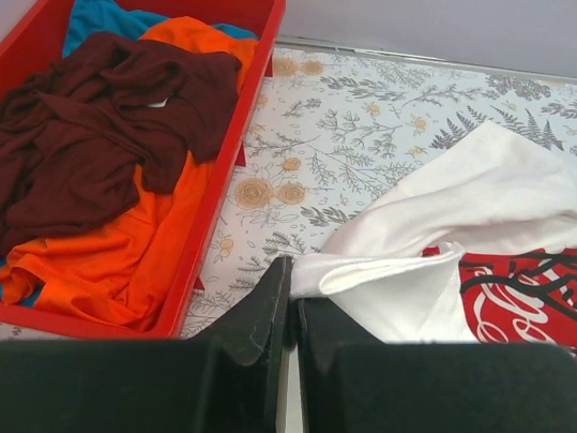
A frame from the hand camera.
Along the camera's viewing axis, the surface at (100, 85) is 44.9 centimetres out.
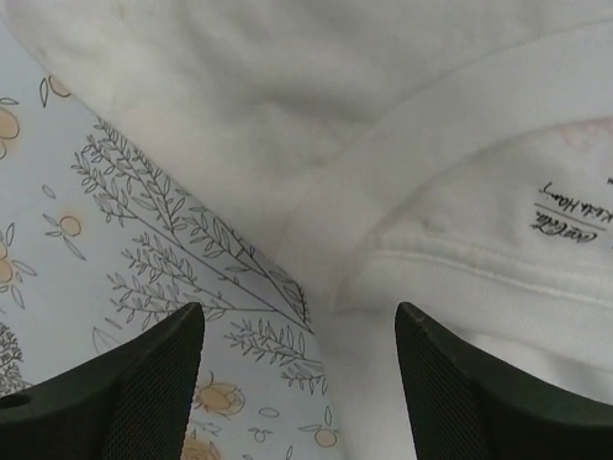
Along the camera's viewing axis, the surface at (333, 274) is 17.3 centimetres out.
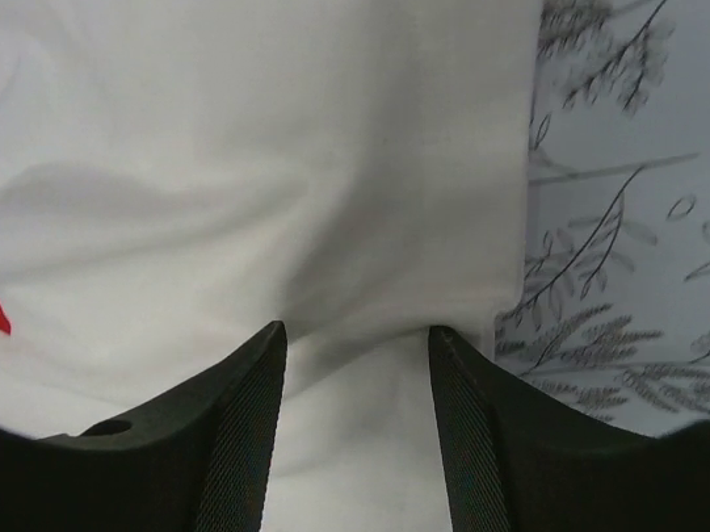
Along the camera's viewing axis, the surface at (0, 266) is 20.6 centimetres out.
